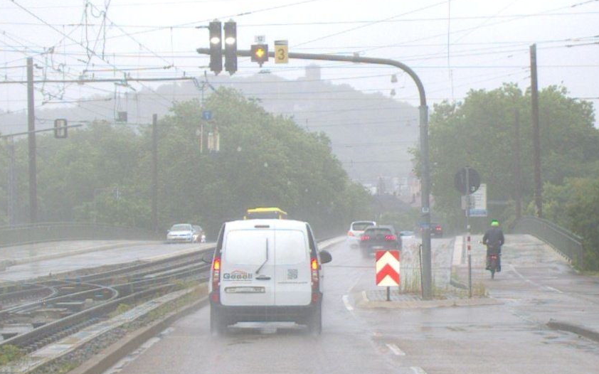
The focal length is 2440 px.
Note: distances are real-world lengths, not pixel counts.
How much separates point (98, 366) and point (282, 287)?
37.8ft

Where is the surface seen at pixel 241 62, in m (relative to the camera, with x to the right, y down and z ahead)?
(-1.27, -2.71, 53.79)

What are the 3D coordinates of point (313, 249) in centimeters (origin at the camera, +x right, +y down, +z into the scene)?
(21, 93, 3688)

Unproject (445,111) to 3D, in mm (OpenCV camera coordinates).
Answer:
(3239, -1643, 54062)

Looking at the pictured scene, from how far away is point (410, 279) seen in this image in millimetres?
52156

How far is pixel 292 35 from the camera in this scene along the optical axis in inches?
2120

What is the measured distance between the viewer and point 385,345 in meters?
52.1

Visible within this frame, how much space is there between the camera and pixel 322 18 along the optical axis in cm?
5383

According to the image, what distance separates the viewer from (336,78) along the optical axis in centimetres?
5214

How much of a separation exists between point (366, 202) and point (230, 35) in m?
4.96

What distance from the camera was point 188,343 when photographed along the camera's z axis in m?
32.9

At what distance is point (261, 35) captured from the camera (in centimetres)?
5392

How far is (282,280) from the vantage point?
36.8 meters

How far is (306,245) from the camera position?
121ft
